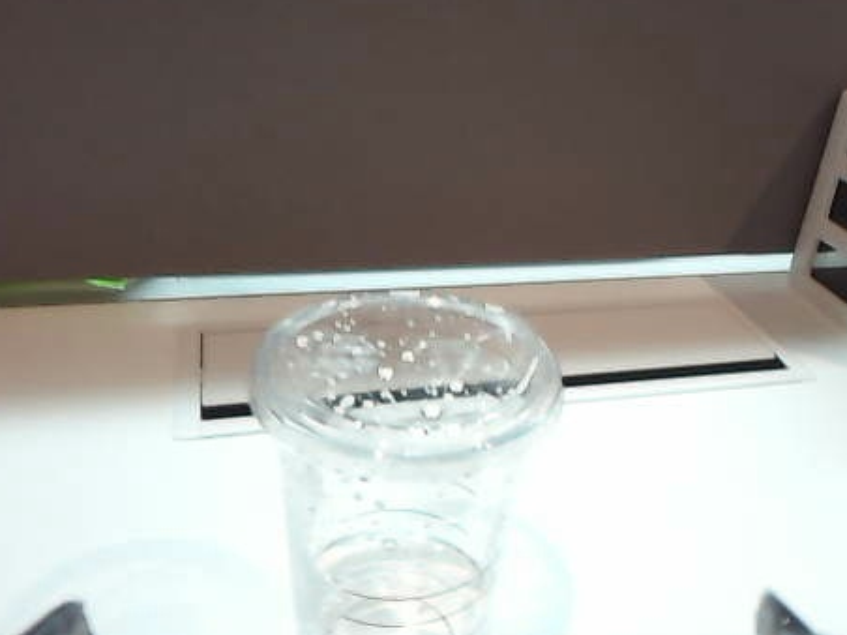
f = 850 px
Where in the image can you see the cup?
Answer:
[403, 495]
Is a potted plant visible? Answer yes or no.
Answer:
no
